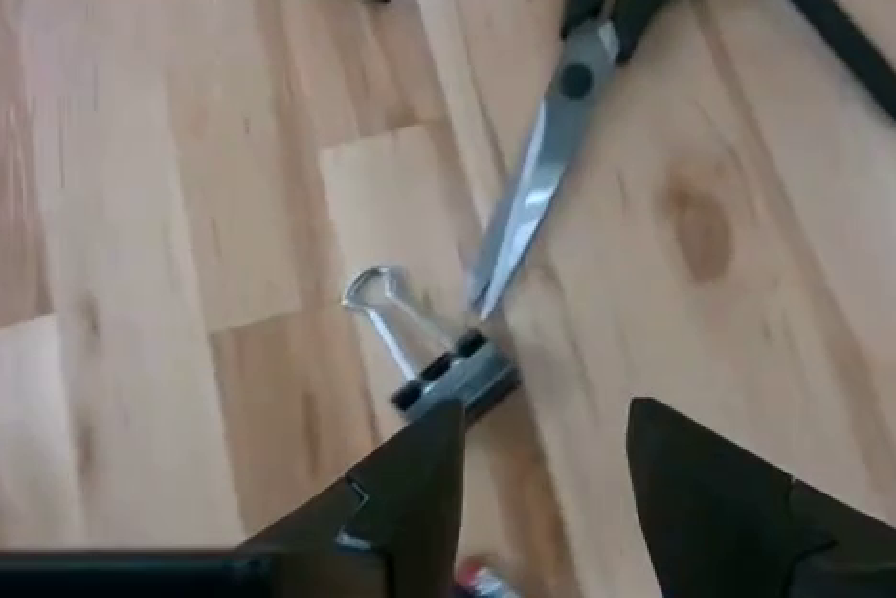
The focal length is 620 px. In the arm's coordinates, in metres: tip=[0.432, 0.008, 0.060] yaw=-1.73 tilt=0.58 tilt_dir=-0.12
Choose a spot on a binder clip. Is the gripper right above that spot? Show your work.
Binder clip: at (443, 365)
Going straight down, the gripper lands at: (544, 447)
Offset right in the image ≈ -0.029 m
Offset up in the image ≈ 0.024 m
Image right, in the arm's axes = (cos(yaw), sin(yaw)) = (cos(-1.73), sin(-1.73)) = (-0.159, -0.987)
Image up, in the arm's axes = (-sin(yaw), cos(yaw)) = (0.987, -0.159)
Move = offset right * image right + offset up * image up = -0.029 * (-0.159, -0.987) + 0.024 * (0.987, -0.159) = (0.028, 0.025) m
Goal = tip + move = (0.432, 0.008) + (0.028, 0.025) = (0.460, 0.033) m
Length of the move = sqrt(0.028^2 + 0.025^2) = 0.038 m
Lined up (within 0.02 m)? 0.038 >= 0.02, so no
